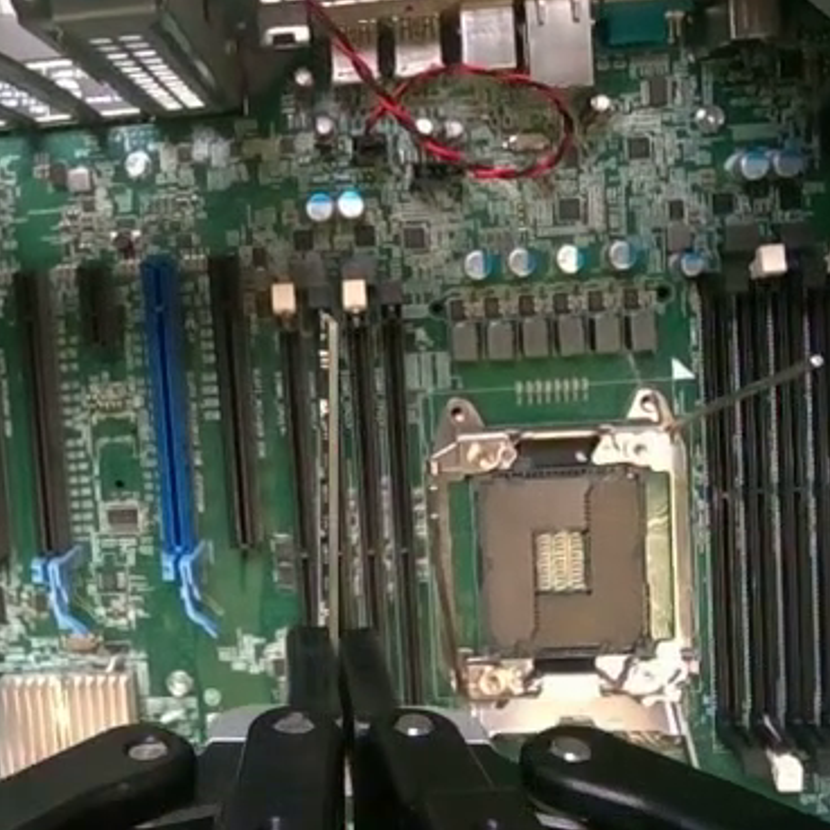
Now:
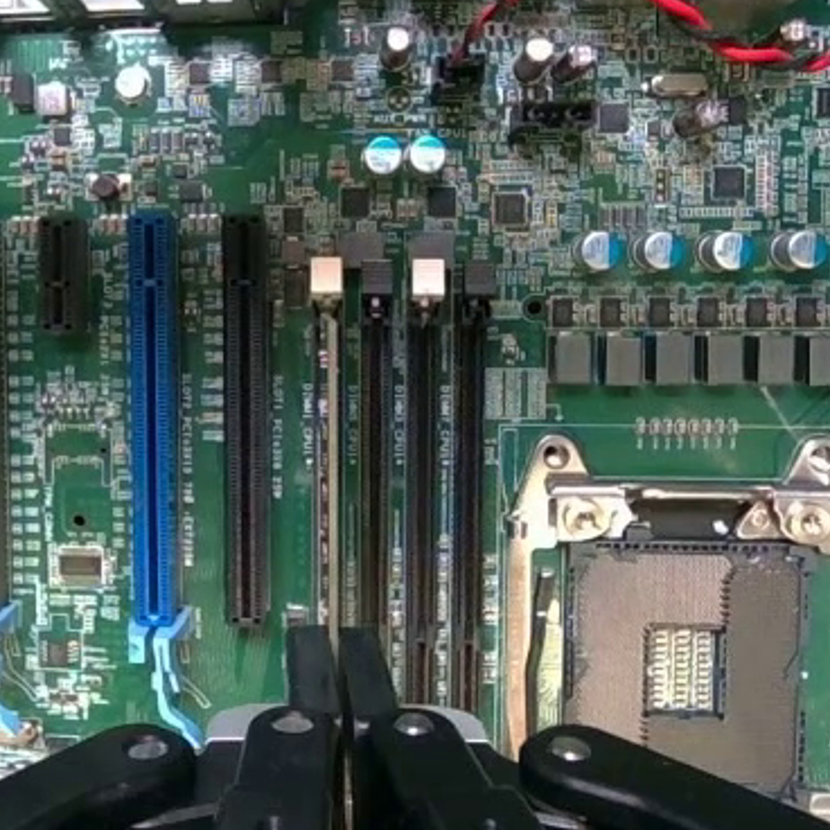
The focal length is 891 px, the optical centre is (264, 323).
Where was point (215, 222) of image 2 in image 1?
[203, 261]
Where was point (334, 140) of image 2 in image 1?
[286, 197]
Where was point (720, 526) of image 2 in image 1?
[580, 456]
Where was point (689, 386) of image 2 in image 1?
[549, 357]
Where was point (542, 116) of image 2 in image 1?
[430, 172]
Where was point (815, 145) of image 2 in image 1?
[629, 179]
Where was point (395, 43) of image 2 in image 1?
[322, 128]
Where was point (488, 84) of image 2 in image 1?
[392, 150]
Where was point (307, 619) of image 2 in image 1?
[290, 545]
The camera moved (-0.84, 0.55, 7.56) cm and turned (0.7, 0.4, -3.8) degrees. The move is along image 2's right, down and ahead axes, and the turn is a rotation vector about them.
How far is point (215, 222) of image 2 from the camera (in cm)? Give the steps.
Match in image 1: (203, 261)
Lens distortion: small
With the camera's turn undone = (203, 261) rotated by (-0.7, -0.4, 3.8) degrees = (201, 268)
Parallax in y = 268 - 222 = 46 px
Pixels from centre = 268 - 323 = -55 px
Depth = (focal length * move down - pixels from centre * move ahead) / parallax = (891 * 0.55 - (-55) * 7.56) / 46 = (490.05 - (-415.8)) / 46 = 905.85 / 46 = 19.7 cm
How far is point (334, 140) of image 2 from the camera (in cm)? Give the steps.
Match in image 1: (286, 197)
Lens distortion: small
With the camera's turn undone = (286, 197) rotated by (-0.7, -0.4, 3.8) degrees = (288, 210)
Parallax in y = 210 - 140 = 70 px
Pixels from centre = 210 - 323 = -113 px
Depth = (focal length * move down - pixels from centre * move ahead) / parallax = (891 * 0.55 - (-113) * 7.56) / 70 = (490.05 - (-854.28)) / 70 = 1344.33 / 70 = 19.2 cm
